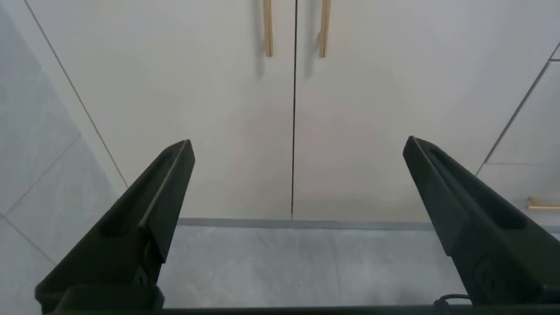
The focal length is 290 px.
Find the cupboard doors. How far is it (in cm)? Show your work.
Position in the image: (350, 113)
Opposite edges: (296, 111), (513, 111)
Apparent size = 513 - 296 = 217 px
True size ≈ 40.0 cm
Depth = focal length * true size / apparent size = 290 * 40.0 / 217 = 53.5 cm
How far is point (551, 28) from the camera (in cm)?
41.4
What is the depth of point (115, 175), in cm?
63.3
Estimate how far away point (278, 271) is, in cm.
76.1
